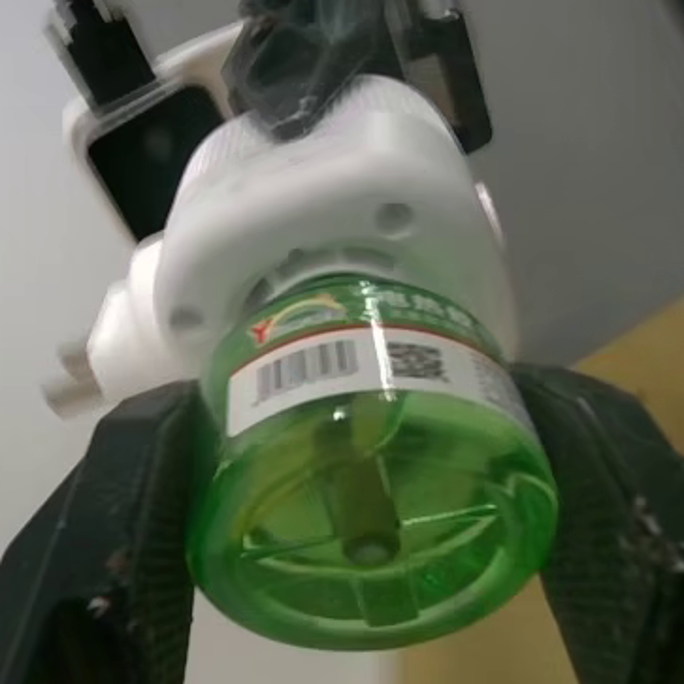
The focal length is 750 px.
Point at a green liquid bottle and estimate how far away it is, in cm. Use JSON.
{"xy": [375, 509], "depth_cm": 7.9}
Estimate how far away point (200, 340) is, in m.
0.111
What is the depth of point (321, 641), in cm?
9.2
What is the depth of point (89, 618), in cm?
6.3
